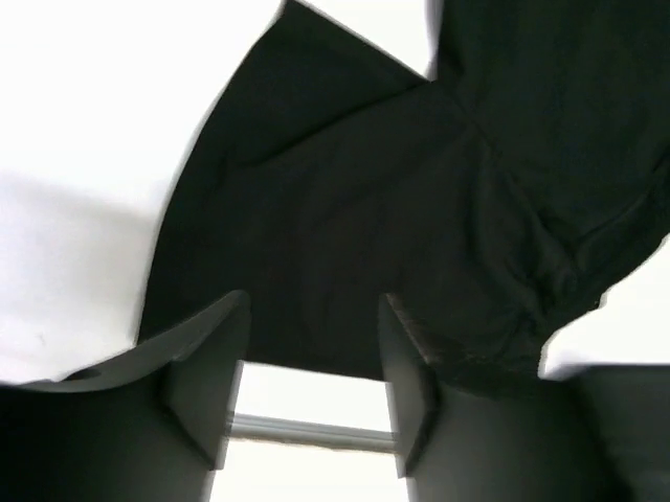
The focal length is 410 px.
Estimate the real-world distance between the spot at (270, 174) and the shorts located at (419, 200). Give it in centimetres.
It's about 13.4cm.
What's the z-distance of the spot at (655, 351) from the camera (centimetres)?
Around 63.9cm.
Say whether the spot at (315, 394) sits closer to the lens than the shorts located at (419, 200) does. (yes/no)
No
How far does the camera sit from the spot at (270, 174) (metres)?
Depth: 0.318m.
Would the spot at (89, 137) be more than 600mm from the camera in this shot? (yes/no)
No
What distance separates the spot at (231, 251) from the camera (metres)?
That's 0.333m.
